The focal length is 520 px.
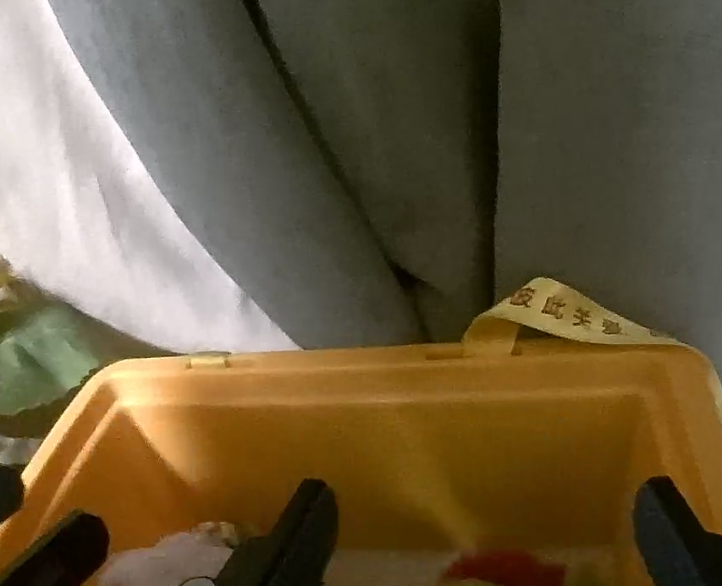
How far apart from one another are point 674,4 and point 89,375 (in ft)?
1.08

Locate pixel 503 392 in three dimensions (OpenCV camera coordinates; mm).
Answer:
(55, 39, 197)

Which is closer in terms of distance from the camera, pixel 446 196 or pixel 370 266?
pixel 446 196

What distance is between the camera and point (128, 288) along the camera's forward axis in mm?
316

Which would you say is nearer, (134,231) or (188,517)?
(188,517)

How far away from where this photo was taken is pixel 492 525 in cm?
23.9

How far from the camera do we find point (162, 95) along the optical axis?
183 millimetres

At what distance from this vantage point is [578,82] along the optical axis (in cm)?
14.6

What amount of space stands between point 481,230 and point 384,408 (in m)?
0.08

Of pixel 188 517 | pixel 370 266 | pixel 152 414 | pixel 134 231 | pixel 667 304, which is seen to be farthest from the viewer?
pixel 134 231

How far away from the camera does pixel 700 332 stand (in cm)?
18.8

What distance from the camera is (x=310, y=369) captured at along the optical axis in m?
0.22

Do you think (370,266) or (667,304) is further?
(370,266)

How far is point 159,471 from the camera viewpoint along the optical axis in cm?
27.2

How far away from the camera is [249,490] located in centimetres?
26.9

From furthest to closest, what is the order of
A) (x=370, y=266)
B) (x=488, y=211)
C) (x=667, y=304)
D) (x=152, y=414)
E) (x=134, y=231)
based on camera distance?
1. (x=134, y=231)
2. (x=152, y=414)
3. (x=370, y=266)
4. (x=488, y=211)
5. (x=667, y=304)

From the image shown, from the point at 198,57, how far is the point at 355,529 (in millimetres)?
238

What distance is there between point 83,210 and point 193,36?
17.7 cm

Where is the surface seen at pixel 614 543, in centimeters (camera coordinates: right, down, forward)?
(12.5, 12.9, 22.2)

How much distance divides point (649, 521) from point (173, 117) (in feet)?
0.67

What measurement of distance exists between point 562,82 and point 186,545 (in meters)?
0.25

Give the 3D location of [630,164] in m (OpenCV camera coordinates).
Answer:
(0.086, -0.045, 0.153)

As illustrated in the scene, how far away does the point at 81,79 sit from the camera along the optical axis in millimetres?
286
